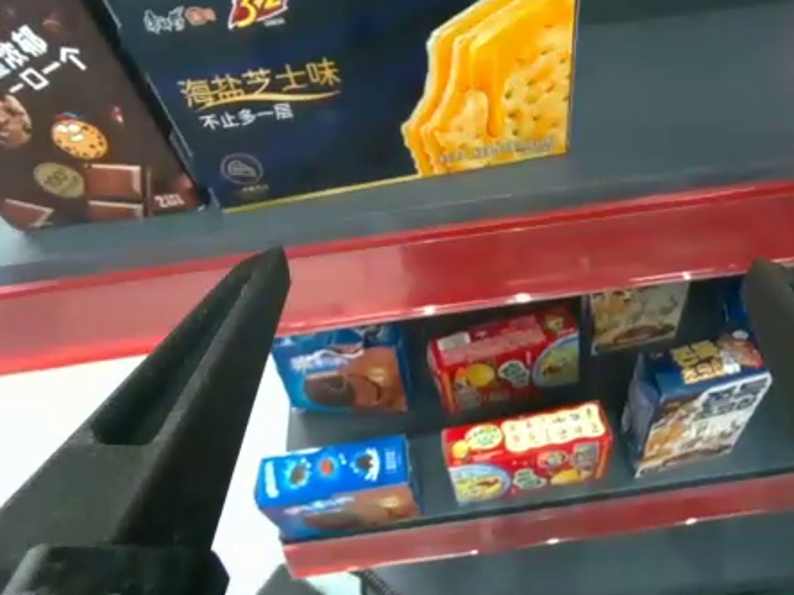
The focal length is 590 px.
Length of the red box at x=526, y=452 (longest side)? approx. 148 mm
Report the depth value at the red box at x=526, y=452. approx. 515 mm
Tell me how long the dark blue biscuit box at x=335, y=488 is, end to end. approx. 136 mm
